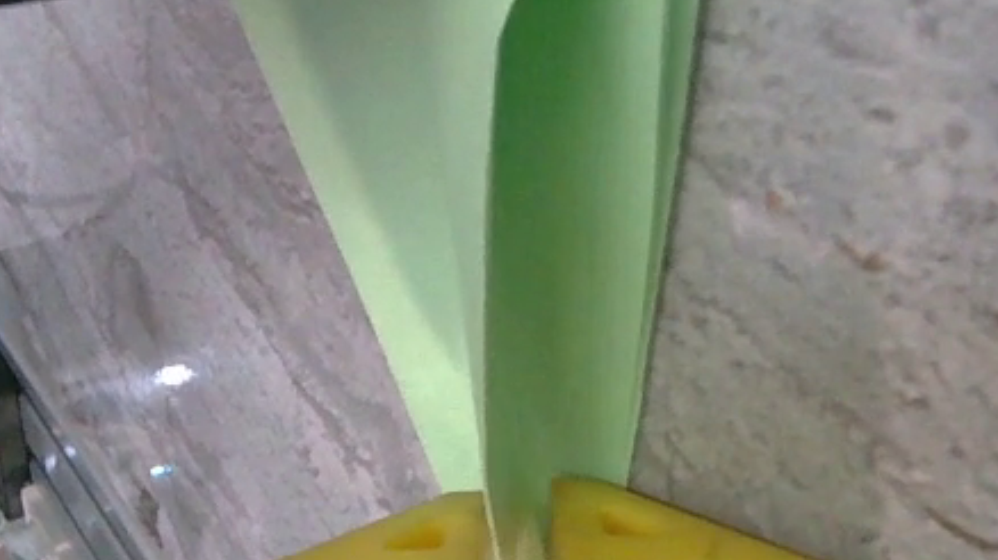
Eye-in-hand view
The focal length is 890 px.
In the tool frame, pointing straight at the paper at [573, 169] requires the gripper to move up.
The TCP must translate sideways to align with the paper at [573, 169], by 4 mm to the right.
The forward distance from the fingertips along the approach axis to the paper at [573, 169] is 6 mm.
